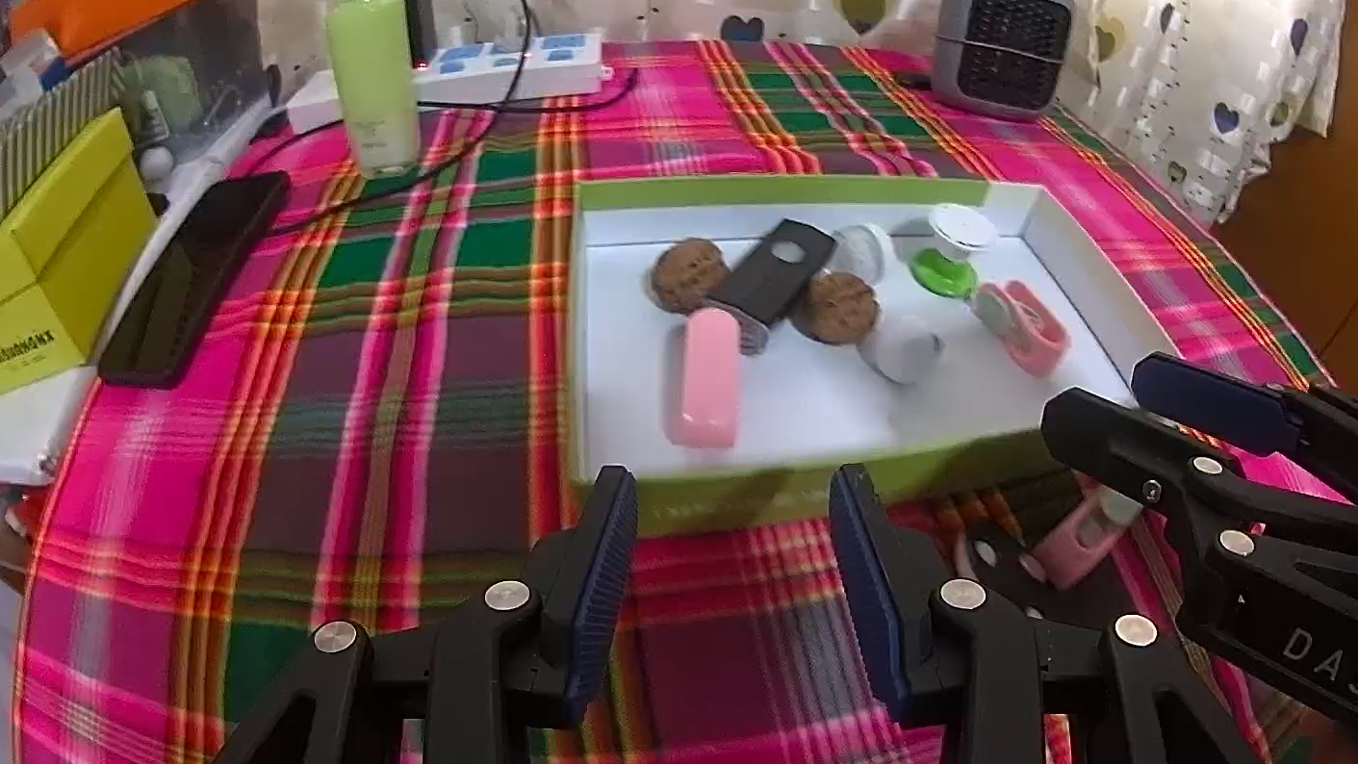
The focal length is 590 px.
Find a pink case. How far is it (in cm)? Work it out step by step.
Position in the image: (708, 390)
Endpoints: (682, 374), (739, 383)
Span in the image = √((739 - 682)² + (383 - 374)²) = 58 px
Actual span ≈ 1.8 cm
Distance from the camera = focal length · actual span / span in the image = 590 · 1.8 / 58 = 18.3 cm
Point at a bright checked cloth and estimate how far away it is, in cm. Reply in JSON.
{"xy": [355, 450], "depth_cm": 17.9}
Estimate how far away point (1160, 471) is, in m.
0.10
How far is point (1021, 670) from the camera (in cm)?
5.7
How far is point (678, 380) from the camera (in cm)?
21.4
